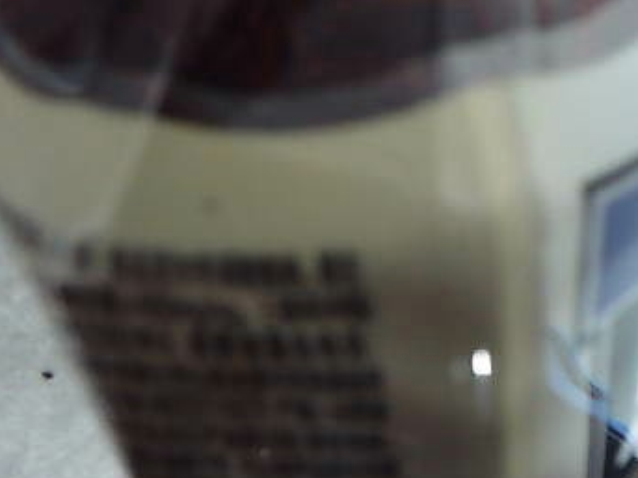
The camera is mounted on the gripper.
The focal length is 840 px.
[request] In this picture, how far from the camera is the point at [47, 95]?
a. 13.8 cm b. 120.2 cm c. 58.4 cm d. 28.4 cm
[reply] a
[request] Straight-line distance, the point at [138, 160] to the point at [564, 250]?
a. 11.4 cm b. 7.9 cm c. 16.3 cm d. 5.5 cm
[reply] c
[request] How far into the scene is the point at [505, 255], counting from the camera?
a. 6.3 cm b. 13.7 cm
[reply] b
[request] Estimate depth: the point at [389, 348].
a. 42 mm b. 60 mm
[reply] b
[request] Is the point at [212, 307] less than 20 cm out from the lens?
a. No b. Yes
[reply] b
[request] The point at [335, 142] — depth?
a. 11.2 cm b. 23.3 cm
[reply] a
